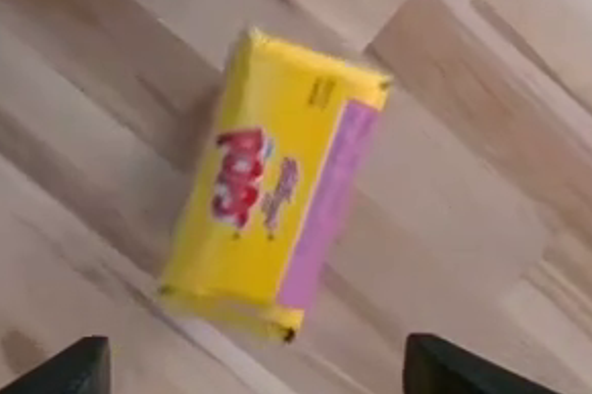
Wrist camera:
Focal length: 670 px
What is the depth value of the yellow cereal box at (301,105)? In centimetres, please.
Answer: Around 16.1 centimetres.
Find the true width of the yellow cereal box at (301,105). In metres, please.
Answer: Around 0.038 metres.
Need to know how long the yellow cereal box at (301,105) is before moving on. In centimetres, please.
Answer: Around 7.0 centimetres.
